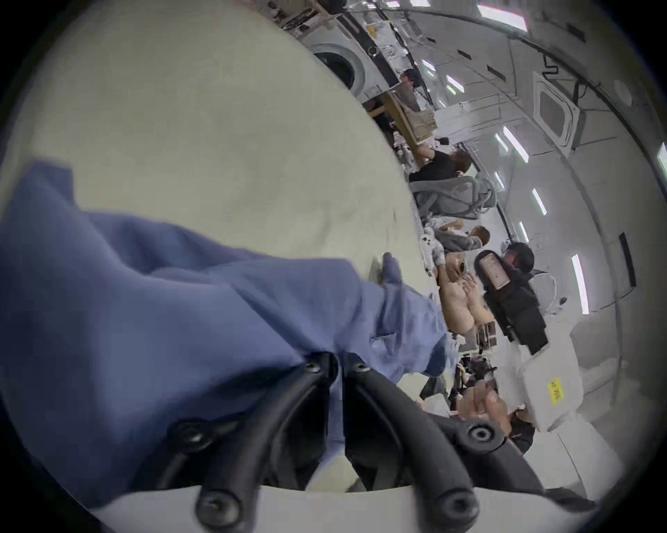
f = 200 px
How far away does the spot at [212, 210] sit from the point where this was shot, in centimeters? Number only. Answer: 11.9
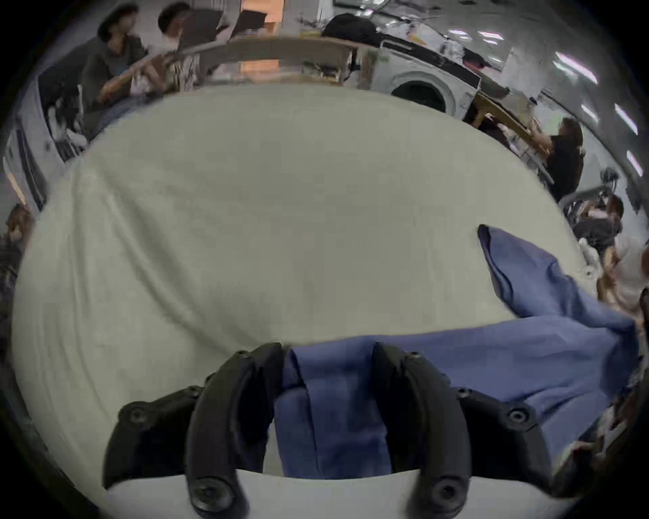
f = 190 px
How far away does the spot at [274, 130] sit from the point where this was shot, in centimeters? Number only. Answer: 27.5
